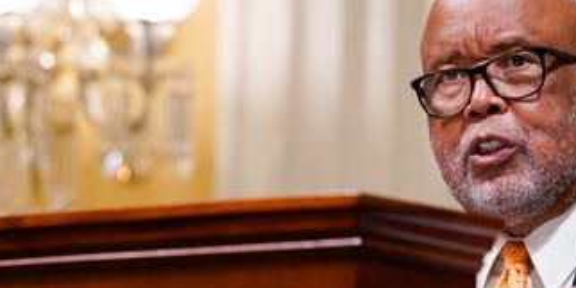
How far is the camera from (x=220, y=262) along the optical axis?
5390 mm

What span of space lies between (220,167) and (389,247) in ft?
29.0

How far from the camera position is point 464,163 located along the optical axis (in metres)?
7.94

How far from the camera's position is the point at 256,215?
5316mm

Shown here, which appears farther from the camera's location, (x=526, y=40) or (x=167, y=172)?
(x=167, y=172)

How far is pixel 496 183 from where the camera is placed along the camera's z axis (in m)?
7.94

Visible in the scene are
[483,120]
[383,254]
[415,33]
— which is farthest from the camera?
[415,33]

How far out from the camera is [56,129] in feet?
46.9

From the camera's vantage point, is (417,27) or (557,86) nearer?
(557,86)

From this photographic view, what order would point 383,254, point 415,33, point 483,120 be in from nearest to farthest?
point 383,254 < point 483,120 < point 415,33

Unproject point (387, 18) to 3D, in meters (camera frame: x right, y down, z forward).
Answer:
(0.26, -0.33, 13.81)

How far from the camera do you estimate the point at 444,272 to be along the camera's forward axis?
18.0 feet

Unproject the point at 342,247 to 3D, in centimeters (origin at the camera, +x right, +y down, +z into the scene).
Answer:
(5, 10, 526)

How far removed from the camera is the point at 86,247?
553cm

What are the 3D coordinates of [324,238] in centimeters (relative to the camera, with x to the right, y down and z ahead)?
(4, 10, 528)

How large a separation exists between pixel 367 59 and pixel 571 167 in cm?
585

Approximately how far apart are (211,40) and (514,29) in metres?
6.34

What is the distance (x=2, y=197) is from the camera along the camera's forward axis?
14344 mm

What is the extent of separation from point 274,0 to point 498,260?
6.43 meters

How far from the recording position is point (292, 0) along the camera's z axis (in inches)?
554

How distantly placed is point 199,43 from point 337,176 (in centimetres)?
82

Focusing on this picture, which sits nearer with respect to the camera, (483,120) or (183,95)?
(483,120)

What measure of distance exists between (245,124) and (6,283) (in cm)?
850
